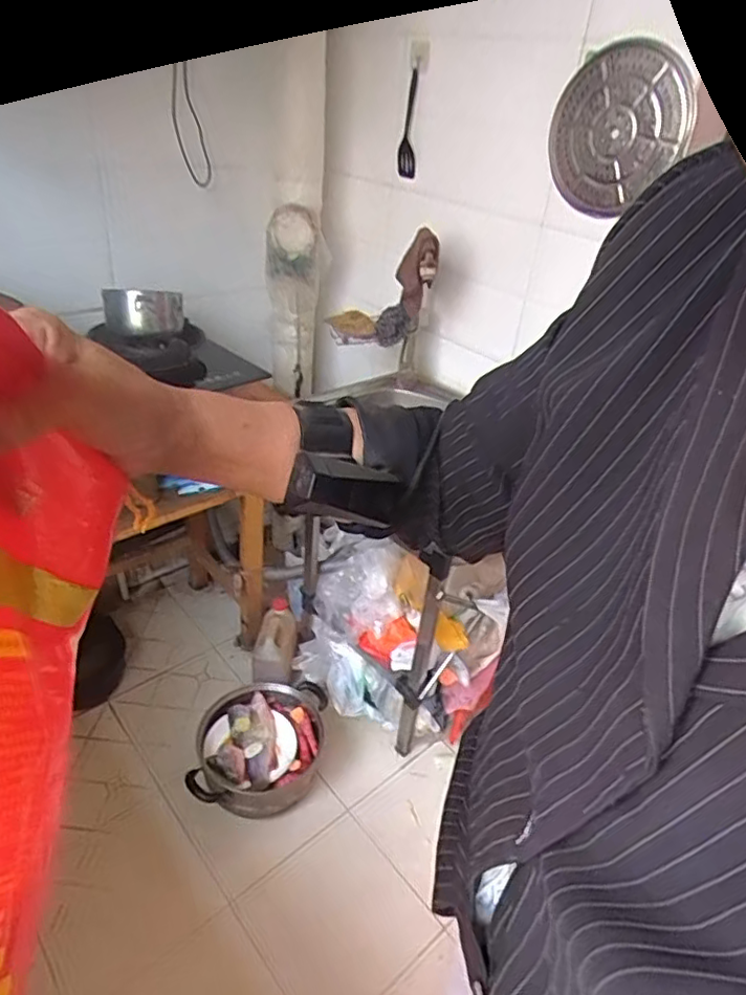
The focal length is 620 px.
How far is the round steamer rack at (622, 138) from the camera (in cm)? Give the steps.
Endpoints: (619, 39), (619, 216)
Actual size ≈ 29.4 cm
Size in the image = 216 - 39 = 177 px
Depth = focal length × actual size / size in the image = 620 × 29.4 / 177 = 103.0 cm
